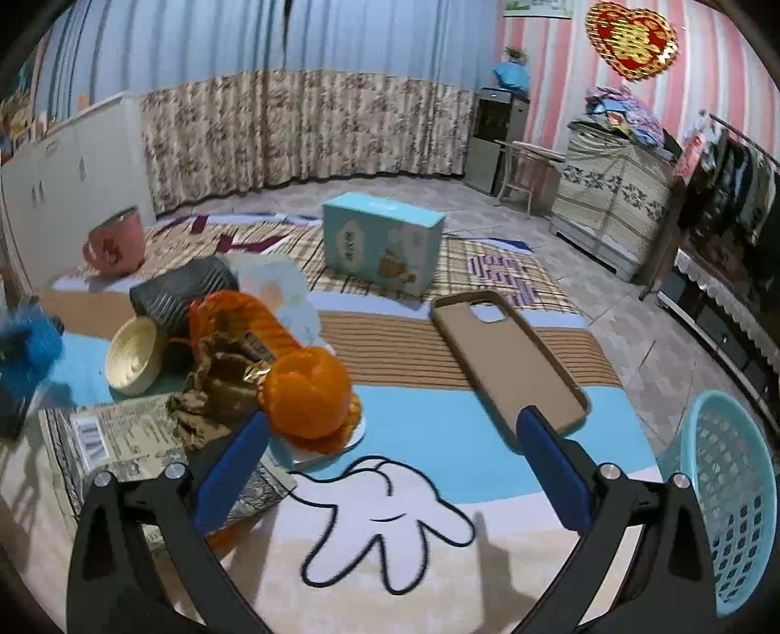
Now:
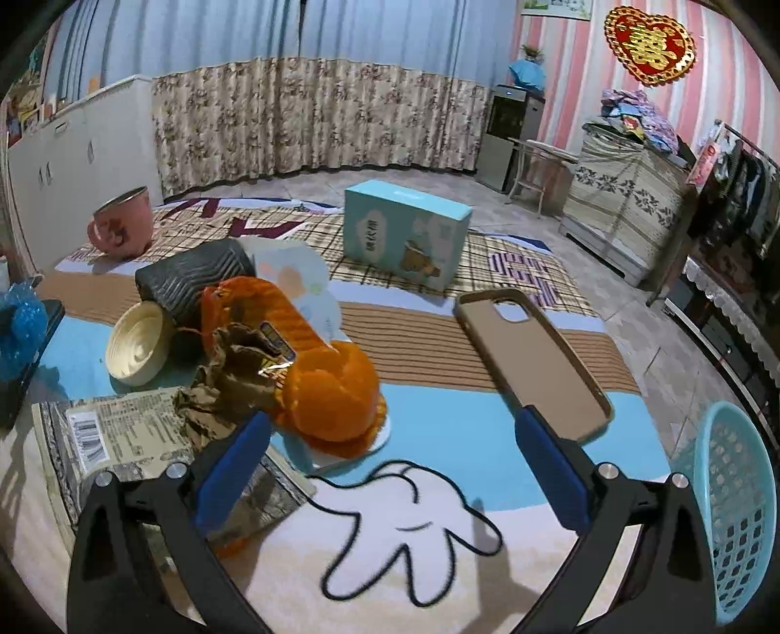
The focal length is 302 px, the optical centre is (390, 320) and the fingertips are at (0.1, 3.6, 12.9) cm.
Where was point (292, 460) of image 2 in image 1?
[275, 457]
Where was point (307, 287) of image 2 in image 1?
[287, 299]
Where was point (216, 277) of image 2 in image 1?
[202, 292]
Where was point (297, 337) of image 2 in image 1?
[279, 344]
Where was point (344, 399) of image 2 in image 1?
[315, 399]
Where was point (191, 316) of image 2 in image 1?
[181, 329]
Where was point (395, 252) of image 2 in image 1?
[373, 261]
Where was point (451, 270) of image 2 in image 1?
[427, 275]
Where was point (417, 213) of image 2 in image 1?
[390, 223]
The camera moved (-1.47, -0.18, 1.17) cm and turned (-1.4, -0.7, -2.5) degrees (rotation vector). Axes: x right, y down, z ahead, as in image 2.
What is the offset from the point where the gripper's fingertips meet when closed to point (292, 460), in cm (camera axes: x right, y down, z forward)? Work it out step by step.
In image 1: (275, 457)
Lens distortion: too large to triangulate
Depth: about 13.5 cm
Right of the camera: about -5.0 cm
Down from the camera: about 7.1 cm
From the fingertips = (right, down, depth) - fingertips = (-5.0, 7.1, 13.5) - (0.1, 3.6, 12.9) = (-5.1, 3.5, 0.6) cm
Between the fingers? no
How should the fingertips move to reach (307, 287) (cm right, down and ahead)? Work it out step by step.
In image 1: (287, 299)
Lens distortion: too large to triangulate
Depth: about 19.2 cm
Right of the camera: about -5.5 cm
Down from the camera: about -2.1 cm
From the fingertips = (right, down, depth) - fingertips = (-5.5, -2.1, 19.2) - (0.1, 3.6, 12.9) = (-5.6, -5.7, 6.3) cm
Between the fingers? no
